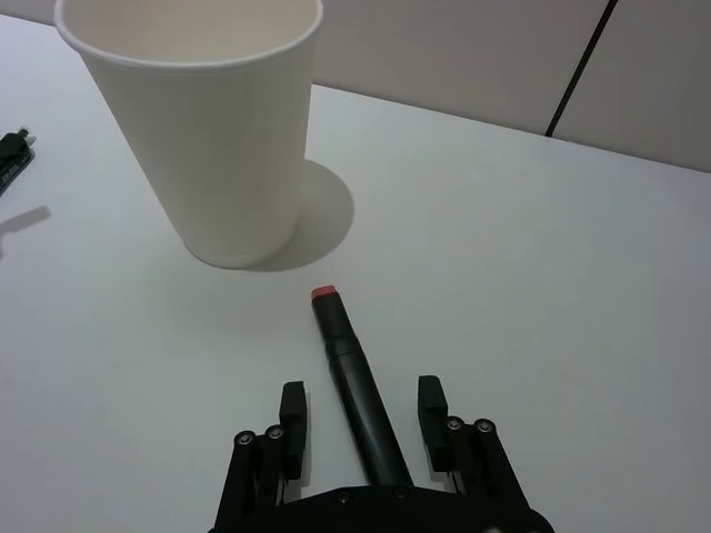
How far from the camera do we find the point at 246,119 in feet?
0.50

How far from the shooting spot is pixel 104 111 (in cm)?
29.9

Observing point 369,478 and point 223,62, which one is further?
point 369,478

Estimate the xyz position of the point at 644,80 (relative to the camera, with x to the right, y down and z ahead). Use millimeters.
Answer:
(179, -114, 264)

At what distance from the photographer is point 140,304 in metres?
0.21

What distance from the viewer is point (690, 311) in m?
0.22

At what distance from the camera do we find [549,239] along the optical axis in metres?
0.25

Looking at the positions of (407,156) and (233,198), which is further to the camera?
(407,156)

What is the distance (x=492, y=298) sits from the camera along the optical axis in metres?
0.22

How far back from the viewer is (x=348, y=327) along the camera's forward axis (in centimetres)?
19.6

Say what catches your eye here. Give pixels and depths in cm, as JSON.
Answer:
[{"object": "white paper cup", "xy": [212, 133], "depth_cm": 15.1}]

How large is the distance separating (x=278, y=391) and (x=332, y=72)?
0.24 metres

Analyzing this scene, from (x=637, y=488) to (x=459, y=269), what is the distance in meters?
0.12

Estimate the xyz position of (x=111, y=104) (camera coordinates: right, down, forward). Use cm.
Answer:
(-8.4, -5.7, 15.2)

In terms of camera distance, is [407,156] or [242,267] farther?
[407,156]

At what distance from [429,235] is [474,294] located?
1.71 inches

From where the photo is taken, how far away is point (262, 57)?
0.447 feet

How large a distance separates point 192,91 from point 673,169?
298 millimetres
